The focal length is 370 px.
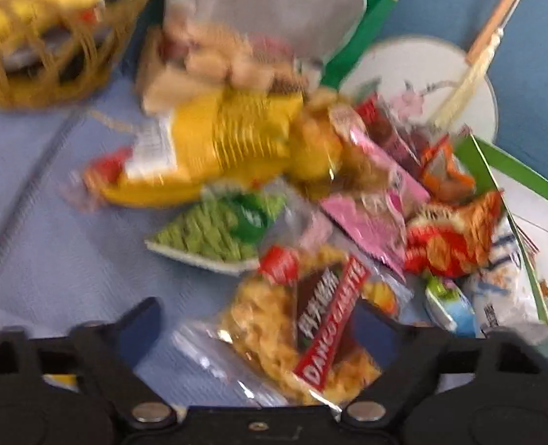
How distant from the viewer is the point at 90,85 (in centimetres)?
20.6

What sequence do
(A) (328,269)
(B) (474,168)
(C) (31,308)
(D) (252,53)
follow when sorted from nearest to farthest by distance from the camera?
(C) (31,308), (A) (328,269), (D) (252,53), (B) (474,168)

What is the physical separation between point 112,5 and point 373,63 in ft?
0.69

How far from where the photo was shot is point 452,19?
26.3 cm

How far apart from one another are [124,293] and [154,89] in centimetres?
13.7

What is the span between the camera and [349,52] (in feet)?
0.82

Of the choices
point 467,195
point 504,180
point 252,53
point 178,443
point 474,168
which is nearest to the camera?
point 178,443

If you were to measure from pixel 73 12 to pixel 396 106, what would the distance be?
0.890 feet

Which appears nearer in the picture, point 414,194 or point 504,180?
point 414,194

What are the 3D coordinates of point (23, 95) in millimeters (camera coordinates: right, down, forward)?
(-151, -77, 173)

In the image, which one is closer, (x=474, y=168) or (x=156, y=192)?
(x=156, y=192)

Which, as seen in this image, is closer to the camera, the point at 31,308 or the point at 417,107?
the point at 31,308

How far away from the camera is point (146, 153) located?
0.514ft

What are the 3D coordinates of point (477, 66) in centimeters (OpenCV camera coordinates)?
(18.6, -14.0, 27.2)

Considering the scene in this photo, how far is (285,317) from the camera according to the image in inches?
6.14

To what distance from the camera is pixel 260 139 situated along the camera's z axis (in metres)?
0.17

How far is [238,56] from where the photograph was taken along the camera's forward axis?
211 millimetres

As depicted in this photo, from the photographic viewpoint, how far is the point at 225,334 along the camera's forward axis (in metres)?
0.15

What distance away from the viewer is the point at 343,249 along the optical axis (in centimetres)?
19.7

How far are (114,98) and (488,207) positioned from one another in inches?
10.84

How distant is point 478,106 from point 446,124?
4.2cm

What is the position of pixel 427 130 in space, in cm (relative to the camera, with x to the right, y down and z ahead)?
(14.6, -8.7, 31.8)
